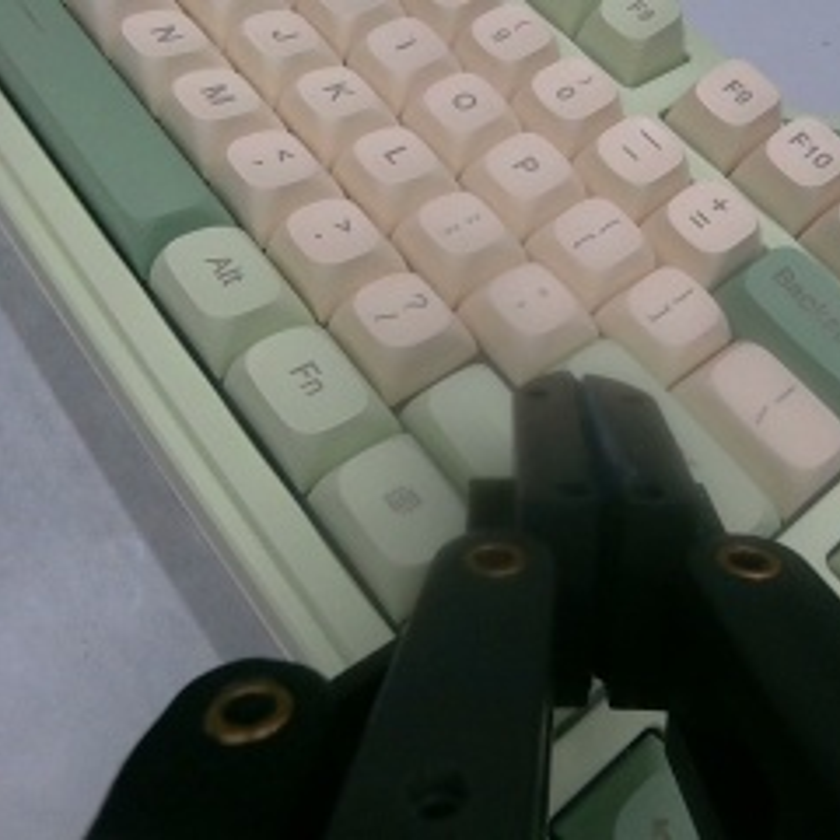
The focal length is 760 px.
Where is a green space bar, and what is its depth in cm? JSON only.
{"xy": [141, 187], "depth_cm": 12.3}
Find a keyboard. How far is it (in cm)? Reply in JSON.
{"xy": [362, 208], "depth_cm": 13.4}
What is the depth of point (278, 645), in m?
0.118
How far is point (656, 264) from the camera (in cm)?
13.5
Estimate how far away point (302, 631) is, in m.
0.102
